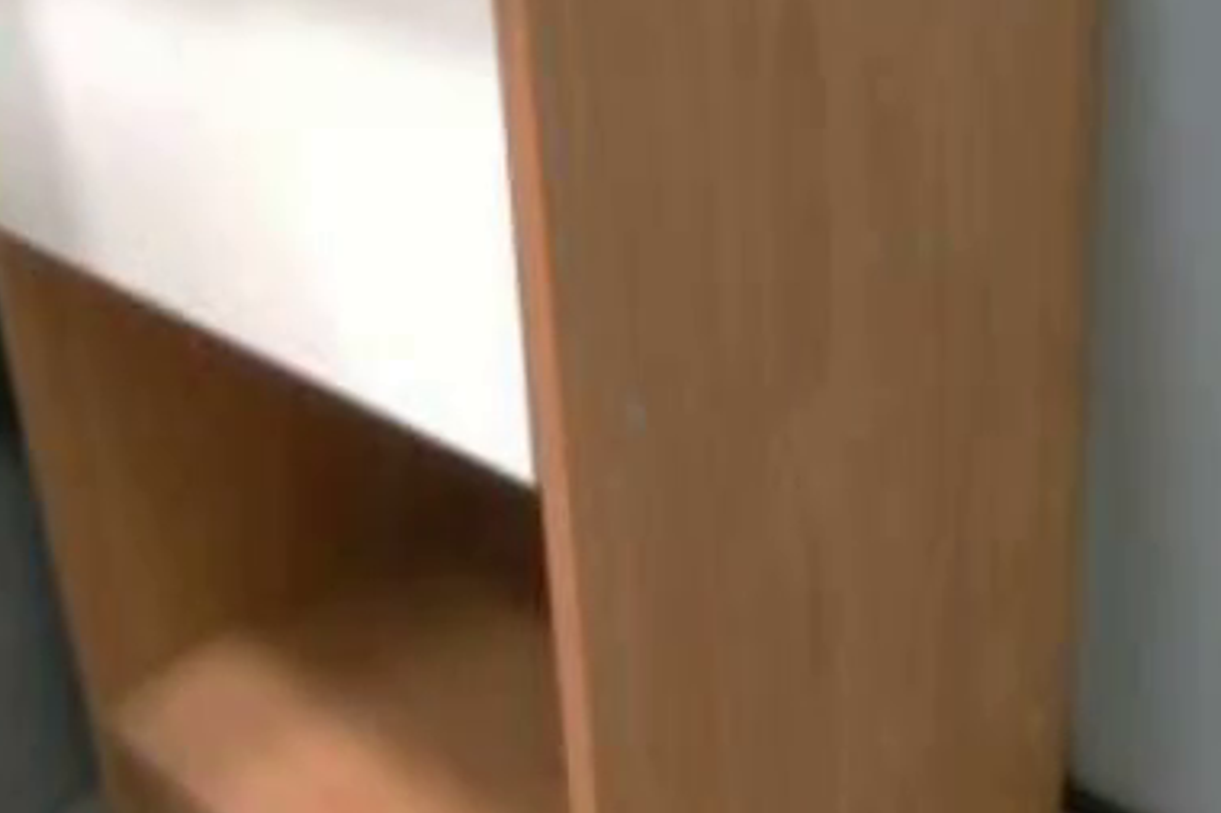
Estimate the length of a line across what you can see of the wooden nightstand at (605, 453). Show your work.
Real size ≈ 52.1 cm
Endpoints: (58, 560), (1077, 362)
Size in the image = sqrt((1077 - 58)^2 + (560 - 362)^2) = 1038 px
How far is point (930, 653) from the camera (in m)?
0.71
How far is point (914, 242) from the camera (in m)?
0.61
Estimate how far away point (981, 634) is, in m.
0.73
